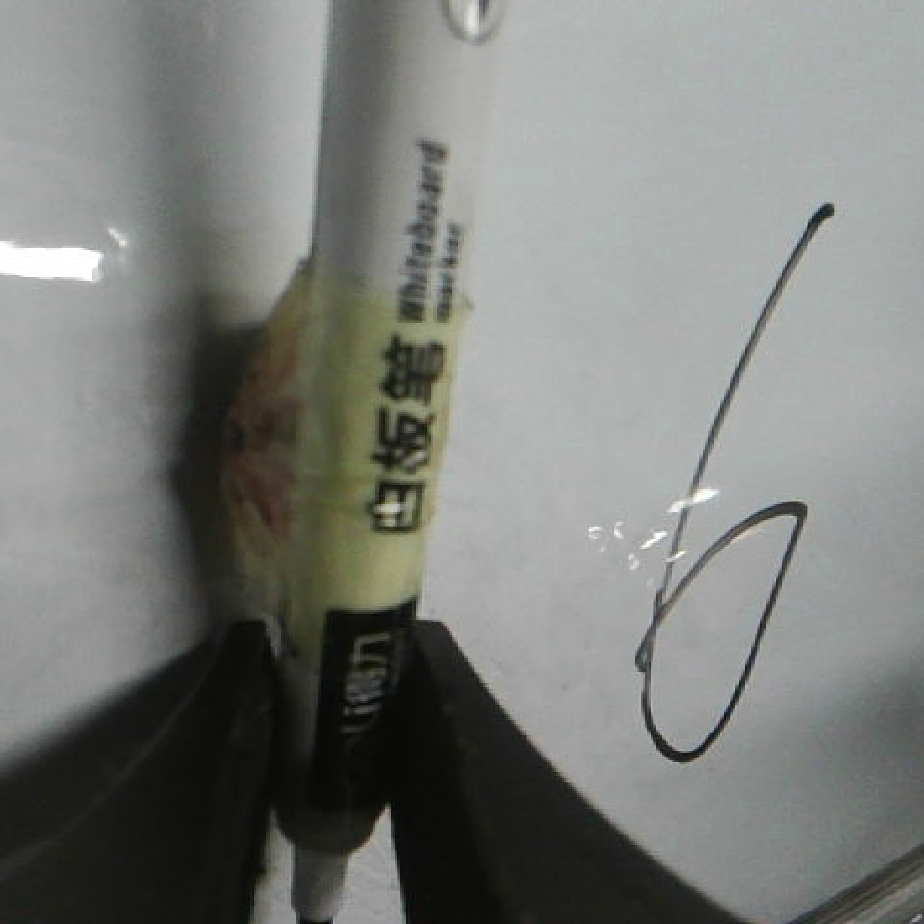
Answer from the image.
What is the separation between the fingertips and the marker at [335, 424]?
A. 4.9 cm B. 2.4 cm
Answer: A.
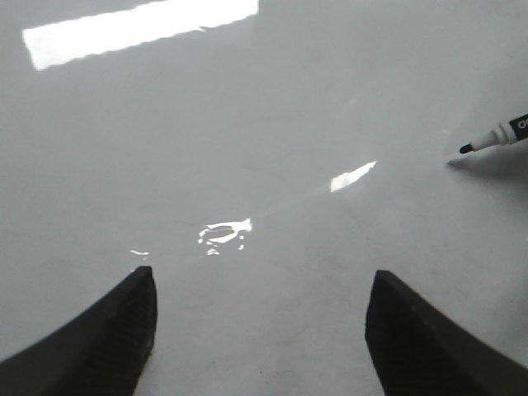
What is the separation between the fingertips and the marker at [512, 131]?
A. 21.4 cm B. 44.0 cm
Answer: A.
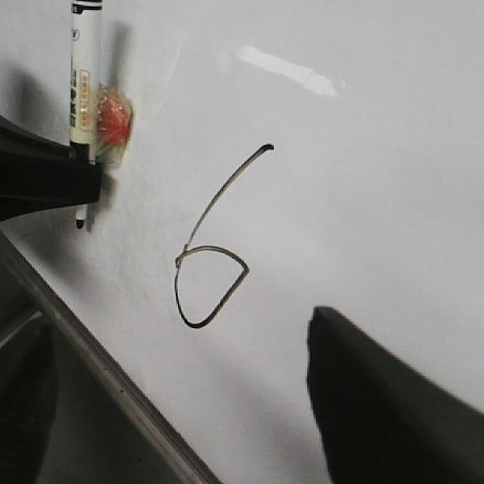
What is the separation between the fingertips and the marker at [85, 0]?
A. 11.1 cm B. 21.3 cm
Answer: B.
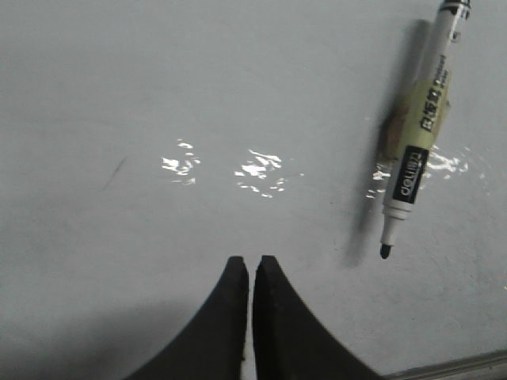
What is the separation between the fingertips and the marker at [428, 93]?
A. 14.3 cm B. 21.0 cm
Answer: A.
